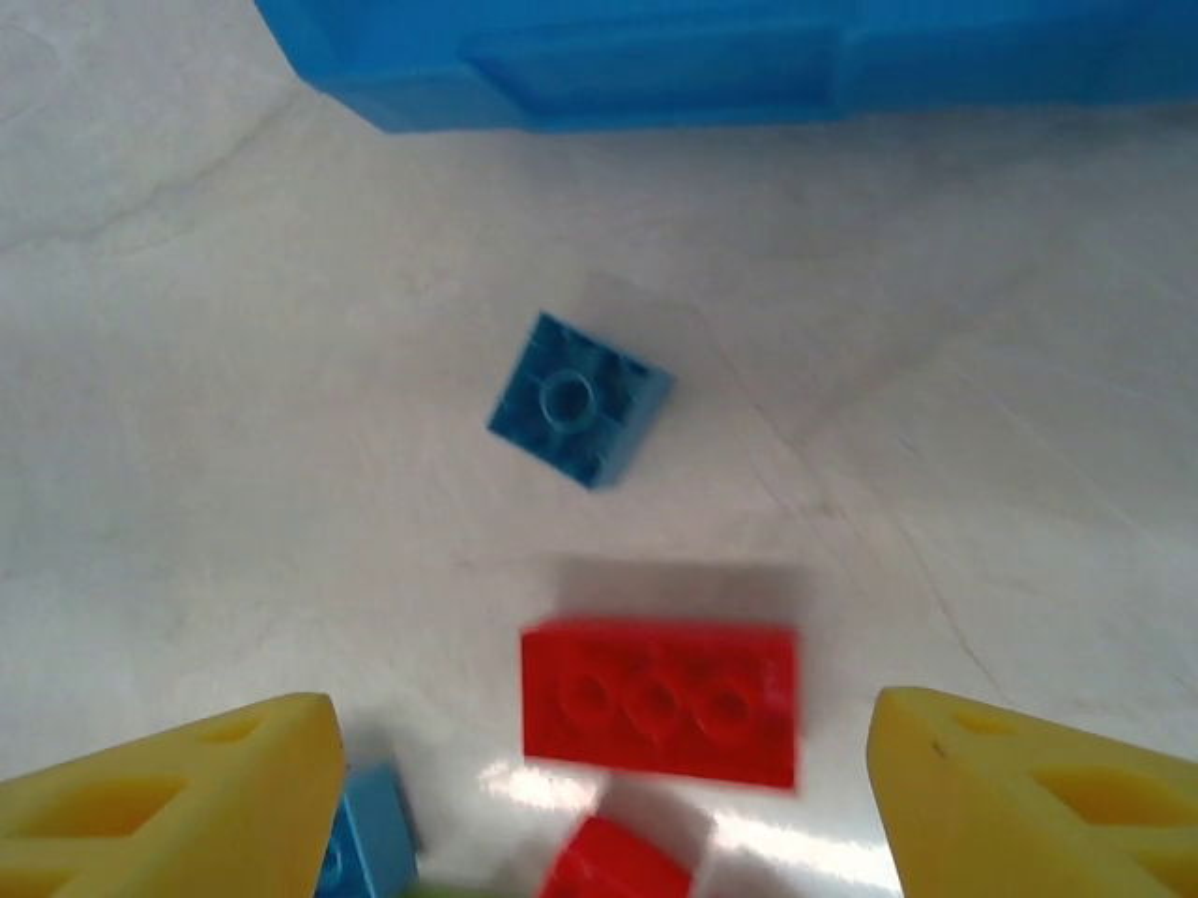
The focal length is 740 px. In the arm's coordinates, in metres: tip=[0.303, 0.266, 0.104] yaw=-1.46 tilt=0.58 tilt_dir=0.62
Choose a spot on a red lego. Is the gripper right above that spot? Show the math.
Red lego: at (659, 702)
Going straight down, the gripper lands at: (711, 613)
Offset right in the image ≈ -0.011 m
Offset up in the image ≈ -0.019 m
Image right, in the arm's axes = (cos(yaw), sin(yaw)) = (cos(-1.46), sin(-1.46)) = (0.111, -0.994)
Image up, in the arm's axes = (-sin(yaw), cos(yaw)) = (0.994, 0.111)
Move = offset right · image right + offset up · image up = -0.011 · (0.111, -0.994) + (-0.019) · (0.994, 0.111) = (-0.020, 0.009) m
Goal = tip + move = (0.303, 0.266) + (-0.020, 0.009) = (0.283, 0.275) m
Distance to move = √((-0.020)² + 0.009²) = 0.022 m
Lined up (within 0.02 m)? 0.022 ≥ 0.02, so no
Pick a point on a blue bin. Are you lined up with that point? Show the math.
Blue bin: at (749, 66)
Going straight down, the gripper lands at: (711, 613)
Offset right in the image ≈ 0.016 m
Offset up in the image ≈ 0.109 m
Image right, in the arm's axes = (cos(yaw), sin(yaw)) = (cos(-1.46), sin(-1.46)) = (0.111, -0.994)
Image up, in the arm's axes = (-sin(yaw), cos(yaw)) = (0.994, 0.111)
Move = offset right · image right + offset up · image up = 0.016 · (0.111, -0.994) + 0.109 · (0.994, 0.111) = (0.110, -0.004) m
Goal = tip + move = (0.303, 0.266) + (0.110, -0.004) = (0.413, 0.262) m
Distance to move = √(0.110² + (-0.004)²) = 0.110 m
Lined up (within 0.02 m)? 0.110 ≥ 0.02, so no
